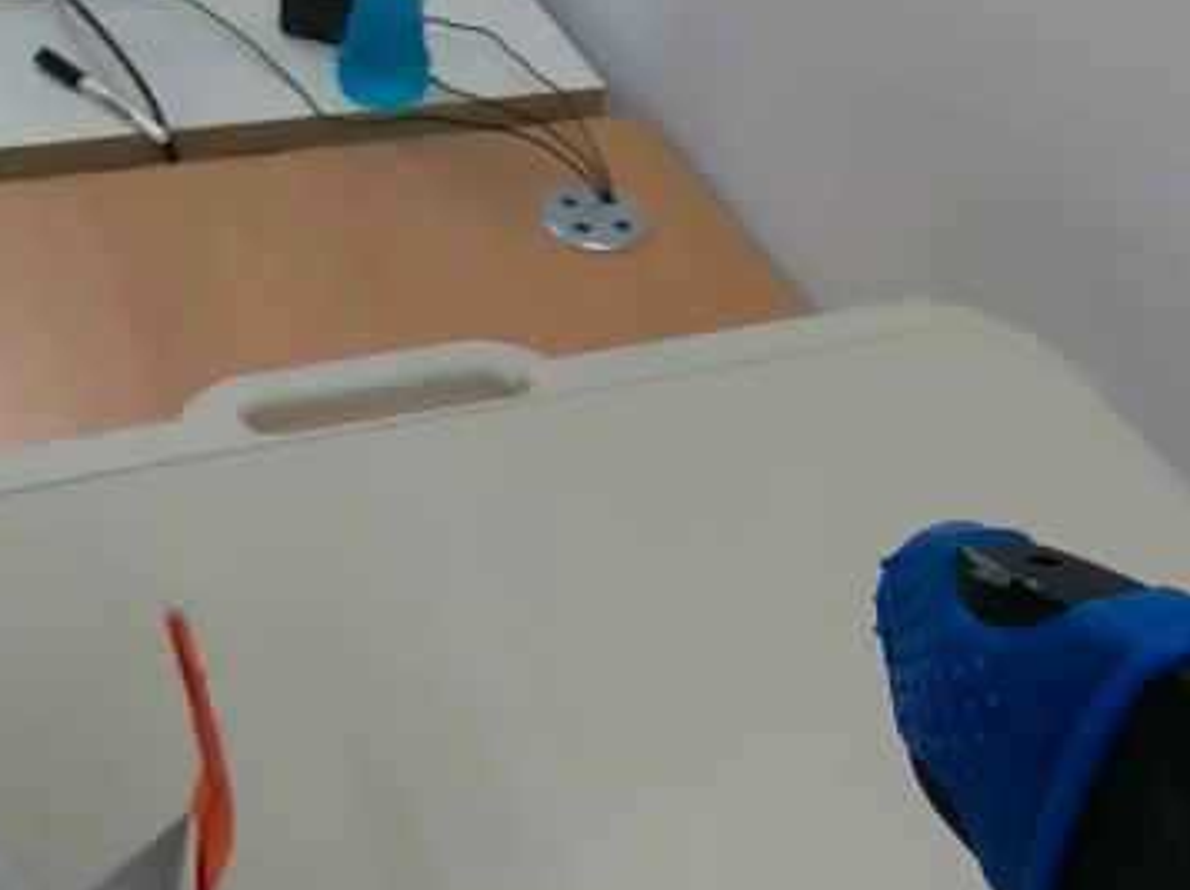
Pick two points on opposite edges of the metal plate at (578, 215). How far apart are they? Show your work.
Real size ≈ 6.9 cm
Opposite edges: (546, 210), (644, 228)
Apparent size = √((644 - 546)² + (228 - 210)²) = 100 px
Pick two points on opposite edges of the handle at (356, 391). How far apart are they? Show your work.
Real size ≈ 13.5 cm
Opposite edges: (181, 420), (556, 360)
Apparent size = √((556 - 181)² + (420 - 360)²) = 380 px
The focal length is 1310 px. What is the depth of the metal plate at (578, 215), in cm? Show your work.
Distance = focal length · real size / apparent size = 1310 · 6.9 / 100 = 90.4 cm
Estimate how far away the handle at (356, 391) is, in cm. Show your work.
Distance = focal length · real size / apparent size = 1310 · 13.5 / 380 = 46.5 cm
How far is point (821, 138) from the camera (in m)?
0.822
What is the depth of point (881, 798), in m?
0.370
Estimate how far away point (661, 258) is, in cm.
88.1
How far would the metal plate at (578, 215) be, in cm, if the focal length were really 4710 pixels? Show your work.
Distance = focal length · real size / apparent size = 4710 · 6.9 / 100 = 325.0 cm
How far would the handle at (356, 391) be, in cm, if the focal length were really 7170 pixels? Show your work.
Distance = focal length · real size / apparent size = 7170 · 13.5 / 380 = 254.7 cm
